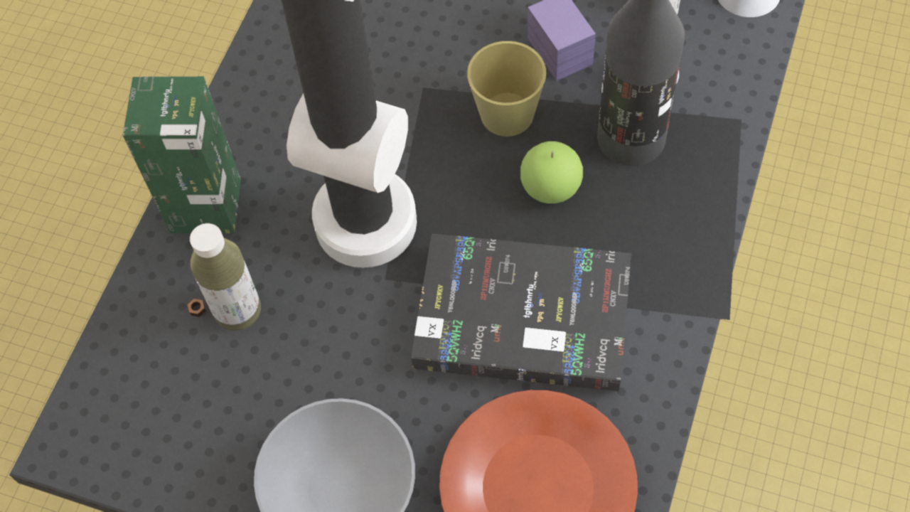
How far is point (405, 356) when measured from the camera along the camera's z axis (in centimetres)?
132.3

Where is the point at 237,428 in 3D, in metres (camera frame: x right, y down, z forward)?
(-0.218, 0.173, 1.294)

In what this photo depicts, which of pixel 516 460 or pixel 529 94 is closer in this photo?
pixel 516 460

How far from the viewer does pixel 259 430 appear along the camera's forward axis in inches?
50.86

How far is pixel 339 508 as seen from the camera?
1.246 meters

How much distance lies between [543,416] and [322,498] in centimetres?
23.1

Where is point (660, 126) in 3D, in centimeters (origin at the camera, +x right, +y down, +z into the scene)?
(21.8, -13.7, 136.6)

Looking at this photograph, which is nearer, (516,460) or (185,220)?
(516,460)

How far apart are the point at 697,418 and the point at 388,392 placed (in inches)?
43.12

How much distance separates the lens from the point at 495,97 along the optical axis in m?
1.466

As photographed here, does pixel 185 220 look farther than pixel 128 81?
No

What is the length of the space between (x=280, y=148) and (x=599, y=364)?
445mm

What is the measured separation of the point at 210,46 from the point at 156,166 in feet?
4.863

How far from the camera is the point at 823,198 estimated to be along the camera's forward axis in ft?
8.105

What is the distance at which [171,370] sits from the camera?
1.327 meters

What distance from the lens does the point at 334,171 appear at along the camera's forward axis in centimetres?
122.8

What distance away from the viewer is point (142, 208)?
2.526 metres
